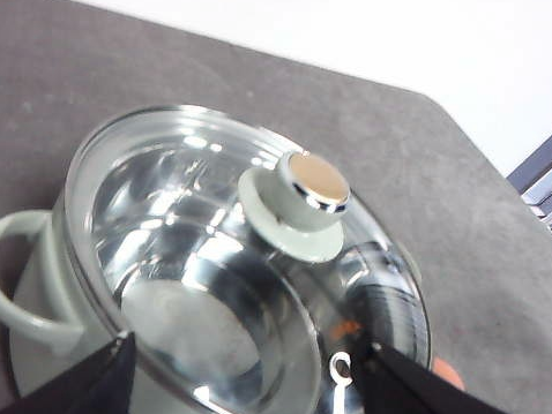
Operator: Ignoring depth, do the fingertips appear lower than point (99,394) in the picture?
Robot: No.
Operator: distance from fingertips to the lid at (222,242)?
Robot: Approximately 278 millimeters.
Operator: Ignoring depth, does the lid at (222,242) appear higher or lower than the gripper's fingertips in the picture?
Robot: Higher.
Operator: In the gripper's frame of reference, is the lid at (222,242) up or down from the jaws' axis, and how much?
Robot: 71 millimeters down.
